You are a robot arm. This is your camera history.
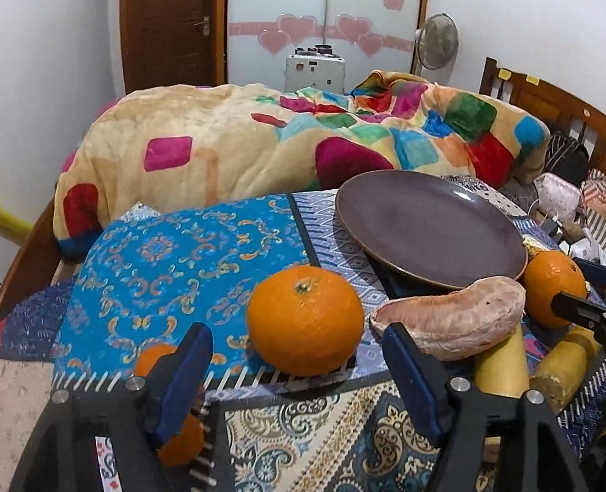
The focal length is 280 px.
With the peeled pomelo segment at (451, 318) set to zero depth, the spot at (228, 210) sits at one hundred thirty-two millimetres.
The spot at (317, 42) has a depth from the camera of one thousand six hundred thirteen millimetres.
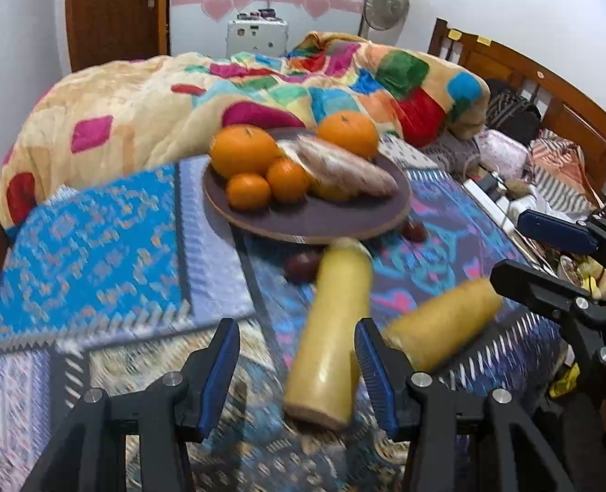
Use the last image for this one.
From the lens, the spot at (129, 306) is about one hundred sixty-four millimetres away.
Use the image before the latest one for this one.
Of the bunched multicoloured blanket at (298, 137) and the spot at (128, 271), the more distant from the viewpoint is the bunched multicoloured blanket at (298, 137).
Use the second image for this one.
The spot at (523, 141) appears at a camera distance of seven hundred eighty-seven millimetres.
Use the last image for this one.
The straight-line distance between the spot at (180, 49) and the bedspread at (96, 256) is one thousand nine hundred forty-eight millimetres.
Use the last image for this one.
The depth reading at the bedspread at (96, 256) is one hundred eighty-nine millimetres.
